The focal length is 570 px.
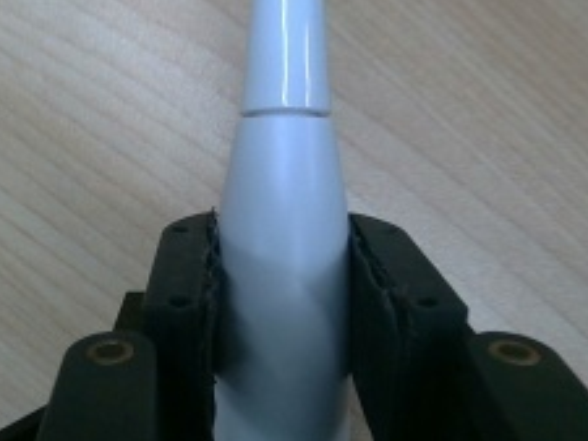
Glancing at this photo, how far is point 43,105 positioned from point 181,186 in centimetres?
3.7

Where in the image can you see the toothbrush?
(280, 251)

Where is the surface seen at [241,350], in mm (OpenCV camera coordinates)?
(-8, 21, 89)

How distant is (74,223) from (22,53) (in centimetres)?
4.1

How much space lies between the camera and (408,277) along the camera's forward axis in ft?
0.269

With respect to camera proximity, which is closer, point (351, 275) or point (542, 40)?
point (351, 275)

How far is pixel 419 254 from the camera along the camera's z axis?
0.292 feet

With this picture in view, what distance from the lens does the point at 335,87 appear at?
0.425ft

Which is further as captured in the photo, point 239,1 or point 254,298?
point 239,1

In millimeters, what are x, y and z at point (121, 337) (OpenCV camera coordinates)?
(-22, 15, 71)

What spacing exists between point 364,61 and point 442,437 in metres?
0.083

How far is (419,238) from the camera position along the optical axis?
5.08 inches

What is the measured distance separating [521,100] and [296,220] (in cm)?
7.2

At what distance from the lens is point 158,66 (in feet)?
0.416

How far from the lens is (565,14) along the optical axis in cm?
13.4

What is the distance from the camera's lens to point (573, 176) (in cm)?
13.2

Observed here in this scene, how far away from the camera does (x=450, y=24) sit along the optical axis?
0.132m
